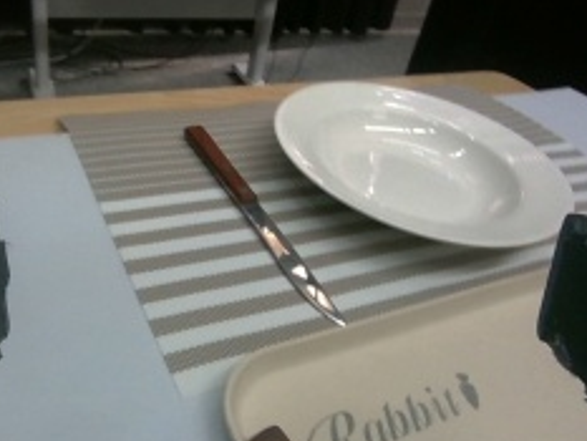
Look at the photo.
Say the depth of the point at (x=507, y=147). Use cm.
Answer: I'd estimate 45.3 centimeters.
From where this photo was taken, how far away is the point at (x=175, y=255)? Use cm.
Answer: 31.1 centimeters.
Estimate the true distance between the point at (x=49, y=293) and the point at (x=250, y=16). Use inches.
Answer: They're about 69.3 inches apart.
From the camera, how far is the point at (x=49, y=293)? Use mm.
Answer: About 269 millimeters from the camera.
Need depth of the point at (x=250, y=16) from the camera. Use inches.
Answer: It's about 73.4 inches away.
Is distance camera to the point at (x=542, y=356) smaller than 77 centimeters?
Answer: yes
